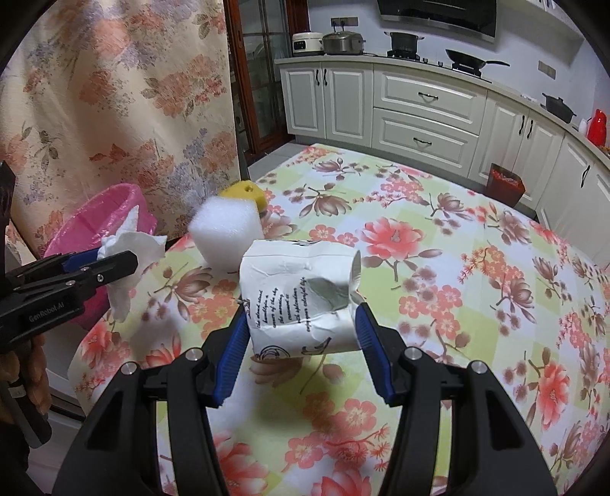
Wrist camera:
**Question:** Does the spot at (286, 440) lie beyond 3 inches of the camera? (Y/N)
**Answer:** Y.

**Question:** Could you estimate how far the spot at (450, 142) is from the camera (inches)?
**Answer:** Its depth is about 45.9 inches.

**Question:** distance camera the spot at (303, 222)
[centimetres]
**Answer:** About 30.3 centimetres from the camera.

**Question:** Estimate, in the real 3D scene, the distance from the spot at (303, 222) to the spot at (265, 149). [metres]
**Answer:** Best guess: 1.822 metres.

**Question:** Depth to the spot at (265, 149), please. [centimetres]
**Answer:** Looks like 188.6 centimetres.

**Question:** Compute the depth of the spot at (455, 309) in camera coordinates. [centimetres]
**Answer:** Around 19.6 centimetres.

